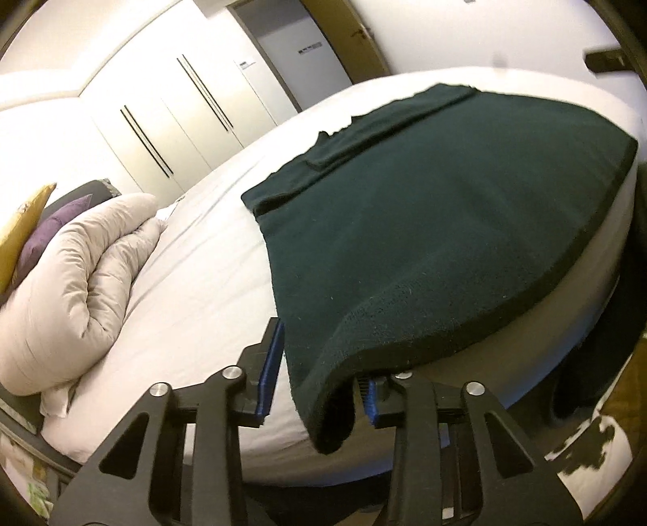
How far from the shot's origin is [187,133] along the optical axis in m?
2.129

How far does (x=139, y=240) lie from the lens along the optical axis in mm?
787

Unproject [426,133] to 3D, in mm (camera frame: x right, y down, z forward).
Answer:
(154, -191, 306)

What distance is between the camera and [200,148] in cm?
225.7

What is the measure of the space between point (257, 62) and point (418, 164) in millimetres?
3205

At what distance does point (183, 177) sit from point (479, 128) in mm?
2855

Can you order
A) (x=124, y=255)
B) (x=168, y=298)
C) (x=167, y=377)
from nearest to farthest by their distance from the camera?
(x=167, y=377) < (x=168, y=298) < (x=124, y=255)

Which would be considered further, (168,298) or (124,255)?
(124,255)

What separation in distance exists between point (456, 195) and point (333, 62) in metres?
4.253

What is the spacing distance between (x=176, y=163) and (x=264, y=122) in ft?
3.468

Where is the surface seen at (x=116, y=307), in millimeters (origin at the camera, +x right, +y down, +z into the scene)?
(-534, 110, 500)

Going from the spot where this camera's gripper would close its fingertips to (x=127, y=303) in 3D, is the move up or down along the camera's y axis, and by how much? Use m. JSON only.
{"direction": "down", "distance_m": 0.075}

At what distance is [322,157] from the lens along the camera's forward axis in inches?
16.48

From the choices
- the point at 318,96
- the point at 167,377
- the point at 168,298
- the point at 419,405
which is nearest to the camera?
the point at 419,405

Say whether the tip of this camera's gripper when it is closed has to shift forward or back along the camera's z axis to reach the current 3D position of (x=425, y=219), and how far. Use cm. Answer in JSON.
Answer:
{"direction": "forward", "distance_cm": 5.4}

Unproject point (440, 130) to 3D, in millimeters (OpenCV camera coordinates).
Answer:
(172, -191, 291)

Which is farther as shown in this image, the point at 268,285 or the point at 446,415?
the point at 268,285

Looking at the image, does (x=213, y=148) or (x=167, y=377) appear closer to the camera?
(x=167, y=377)

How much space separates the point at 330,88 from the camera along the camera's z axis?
10.714ft

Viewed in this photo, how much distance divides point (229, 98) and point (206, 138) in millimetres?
489

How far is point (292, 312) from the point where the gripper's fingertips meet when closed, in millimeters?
63

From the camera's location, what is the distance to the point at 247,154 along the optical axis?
118.8cm

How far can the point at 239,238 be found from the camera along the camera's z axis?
38.8 cm

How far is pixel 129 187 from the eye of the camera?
210.5 centimetres

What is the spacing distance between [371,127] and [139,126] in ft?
9.229

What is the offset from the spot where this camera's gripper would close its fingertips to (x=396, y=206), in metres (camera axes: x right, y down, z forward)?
(0.070, -0.088, 0.087)

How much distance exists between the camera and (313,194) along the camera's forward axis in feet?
1.115
